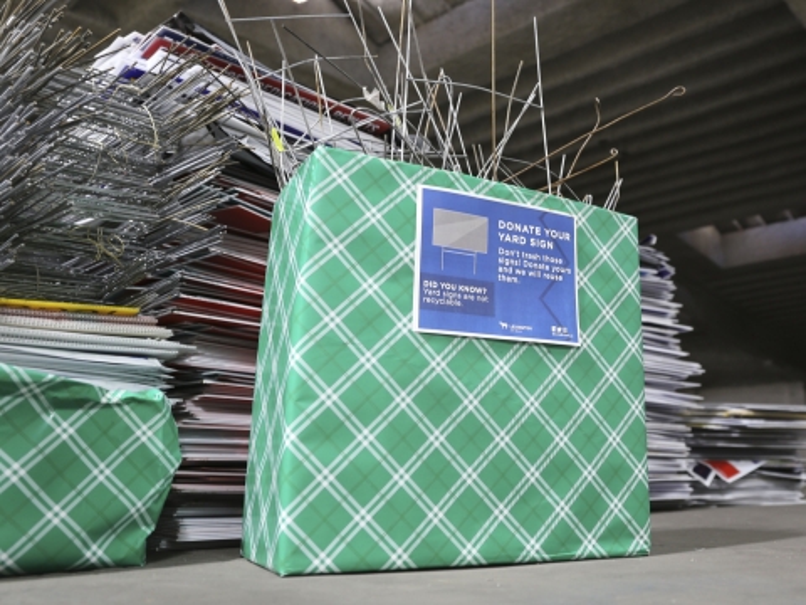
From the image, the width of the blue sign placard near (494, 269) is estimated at 28 cm.
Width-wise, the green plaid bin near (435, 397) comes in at 65 cm.
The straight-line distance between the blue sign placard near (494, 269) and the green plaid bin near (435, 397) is 23 cm.
